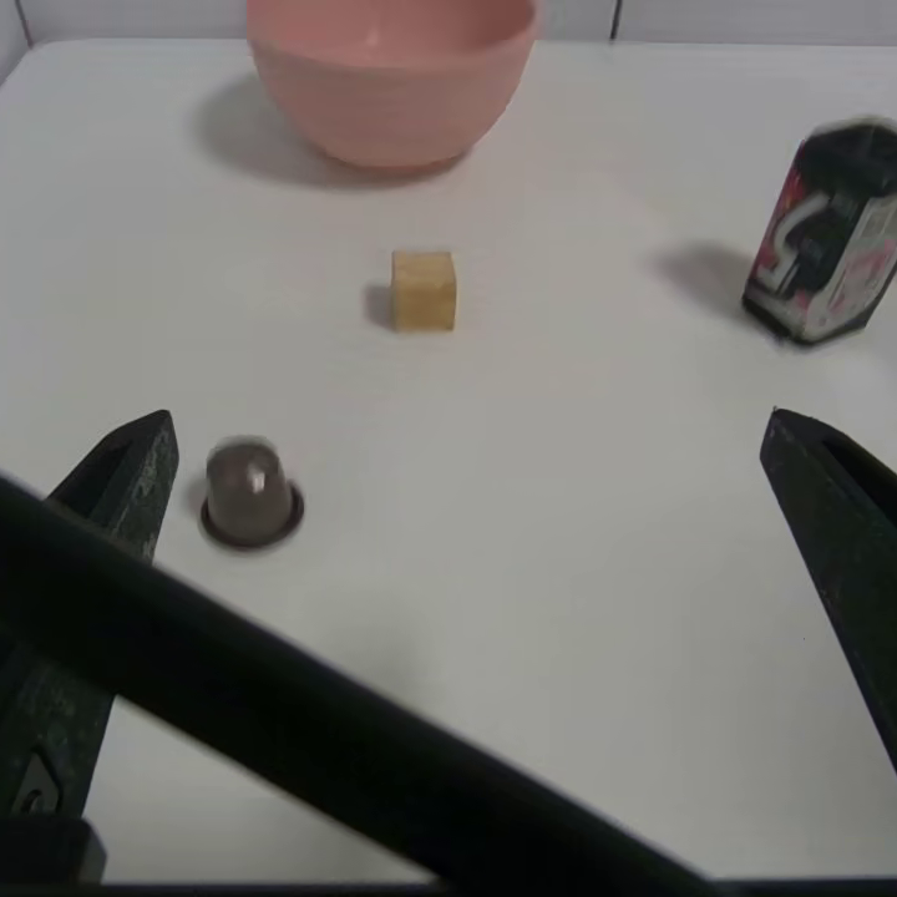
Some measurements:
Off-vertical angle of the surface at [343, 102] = 16°
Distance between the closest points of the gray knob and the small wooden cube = 0.095m
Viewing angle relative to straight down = 42°
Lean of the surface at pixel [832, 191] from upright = 2°
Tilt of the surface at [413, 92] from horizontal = 73°
